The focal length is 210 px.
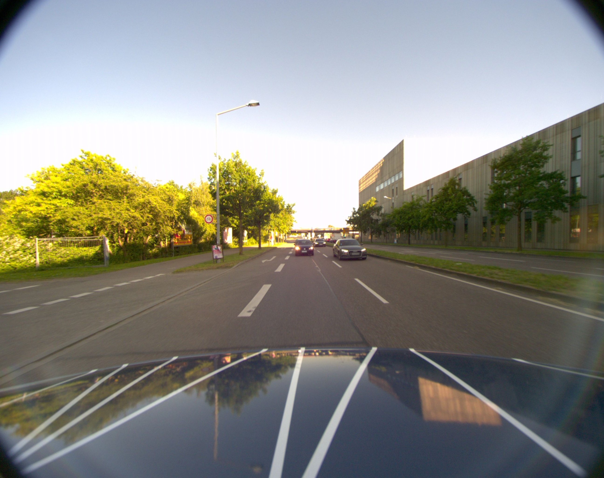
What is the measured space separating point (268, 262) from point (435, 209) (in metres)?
26.3

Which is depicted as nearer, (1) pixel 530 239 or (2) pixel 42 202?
(2) pixel 42 202

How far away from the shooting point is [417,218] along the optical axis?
119 feet

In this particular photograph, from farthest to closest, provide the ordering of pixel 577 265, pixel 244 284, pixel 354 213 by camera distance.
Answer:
pixel 354 213 > pixel 577 265 > pixel 244 284

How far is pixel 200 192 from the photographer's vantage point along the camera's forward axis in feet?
134

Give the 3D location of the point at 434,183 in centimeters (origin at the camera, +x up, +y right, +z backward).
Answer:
(1173, 2649, -4284)

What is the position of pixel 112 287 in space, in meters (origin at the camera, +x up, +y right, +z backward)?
(-1.71, -7.01, -7.81)

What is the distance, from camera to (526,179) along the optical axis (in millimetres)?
18368

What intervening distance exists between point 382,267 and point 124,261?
1885 centimetres

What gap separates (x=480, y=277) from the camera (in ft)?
22.2

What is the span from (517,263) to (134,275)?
2071 cm

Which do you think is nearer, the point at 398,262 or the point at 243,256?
the point at 398,262

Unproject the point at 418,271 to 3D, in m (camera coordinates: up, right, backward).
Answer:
(-1.33, 5.08, -9.33)

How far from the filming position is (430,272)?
8.73 m

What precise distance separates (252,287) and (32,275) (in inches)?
482

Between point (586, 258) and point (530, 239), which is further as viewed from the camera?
point (530, 239)

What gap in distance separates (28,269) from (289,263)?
49.5 ft

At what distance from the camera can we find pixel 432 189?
144 feet

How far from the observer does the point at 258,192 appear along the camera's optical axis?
60.6 feet

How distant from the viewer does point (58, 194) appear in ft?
49.8

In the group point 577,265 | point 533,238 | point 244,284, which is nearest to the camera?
point 244,284

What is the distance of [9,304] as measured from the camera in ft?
19.6

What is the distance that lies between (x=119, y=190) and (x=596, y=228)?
41428 millimetres
